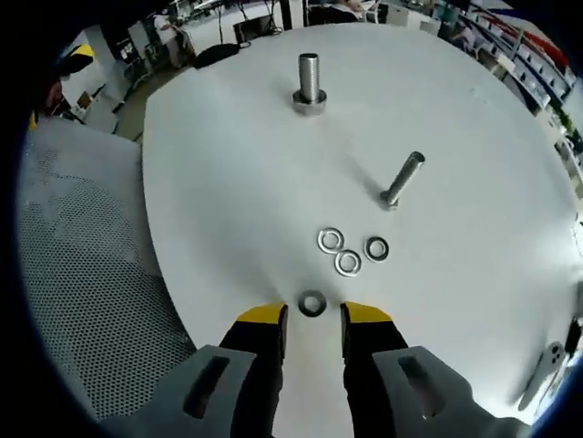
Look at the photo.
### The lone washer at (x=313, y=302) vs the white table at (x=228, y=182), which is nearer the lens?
The lone washer is nearer the lens.

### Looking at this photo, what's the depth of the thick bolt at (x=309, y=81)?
Maybe 14.8 centimetres.

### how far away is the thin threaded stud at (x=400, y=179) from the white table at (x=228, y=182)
I'd say 13.6 centimetres.

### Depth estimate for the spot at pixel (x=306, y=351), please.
Around 11.0 centimetres.

